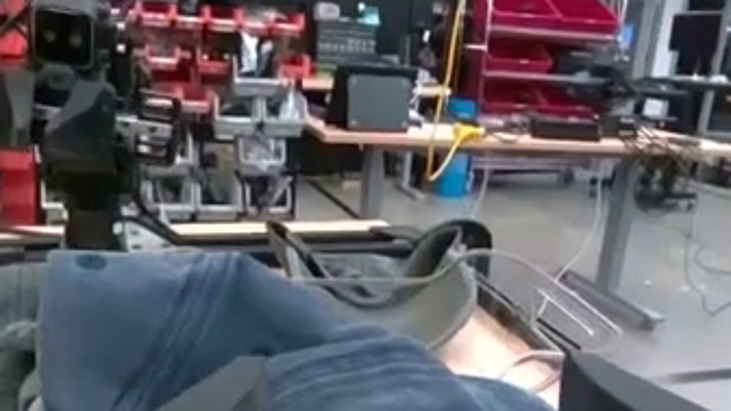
**Find the real distance, not the image one, between point (623, 214) and point (238, 192). Measure in feet.**
Approximately 5.6 ft

**Which is closer to where the photo was taken from, point (623, 214) or point (595, 364)?**
Point (595, 364)

**Tell me the distance from the viewpoint to point (157, 118). Measure in feet.**
Approximately 1.8 ft

**Depth of point (603, 42) from the viewer, in feet?**
Approximately 17.3 ft

**Point (601, 277) farther than point (238, 192) by, in feet?**
Approximately 2.4 ft

**Distance of point (42, 85) from the lens, in feet?**
Approximately 1.7 ft

**What's the distance between point (595, 364) and point (157, 118), in feet?**
Approximately 1.7 ft

